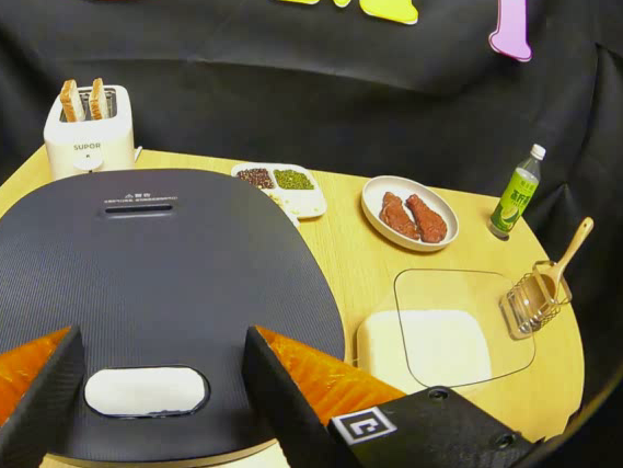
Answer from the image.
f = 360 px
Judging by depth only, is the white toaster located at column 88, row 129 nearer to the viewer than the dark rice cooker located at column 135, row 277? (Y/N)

N.

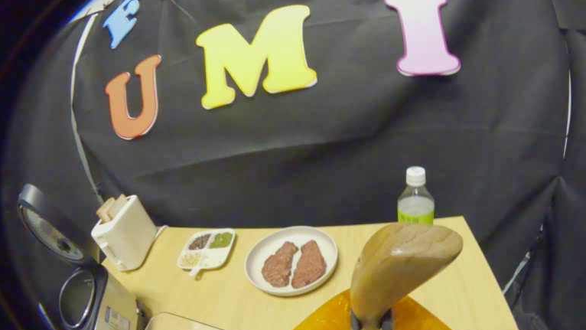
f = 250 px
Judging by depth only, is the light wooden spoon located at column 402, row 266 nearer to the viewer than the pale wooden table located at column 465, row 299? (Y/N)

Y.

